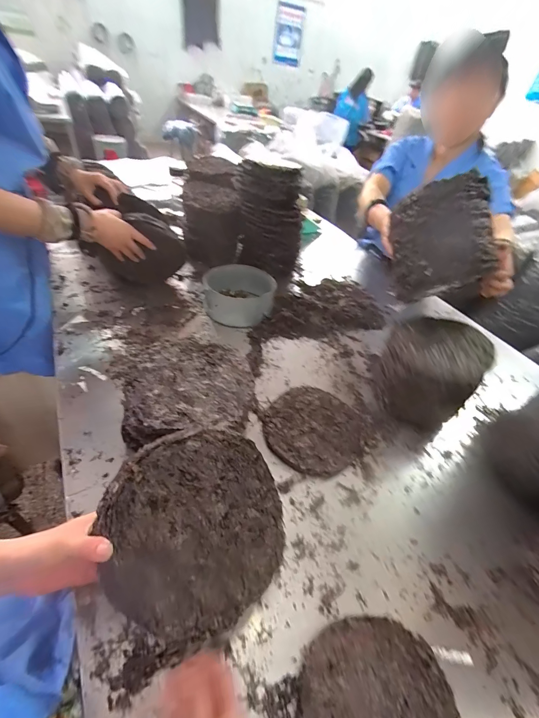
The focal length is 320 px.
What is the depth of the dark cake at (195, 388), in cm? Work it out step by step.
Edge pixels: (122, 393), (254, 393)
True size ~ 21.3 cm
Apparent size = 254 - 122 = 132 px
Depth = focal length * true size / apparent size = 320 * 21.3 / 132 = 51.6 cm
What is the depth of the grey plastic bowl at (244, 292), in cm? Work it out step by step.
Edge pixels: (202, 291), (276, 291)
True size ~ 20.3 cm
Apparent size = 276 - 202 = 74 px
Depth = focal length * true size / apparent size = 320 * 20.3 / 74 = 87.8 cm
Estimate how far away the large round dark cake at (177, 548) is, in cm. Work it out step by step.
Edge pixels: (189, 429), (189, 642)
True size ~ 23.3 cm
Apparent size = 642 - 429 = 213 px
Depth = focal length * true size / apparent size = 320 * 23.3 / 213 = 35.0 cm
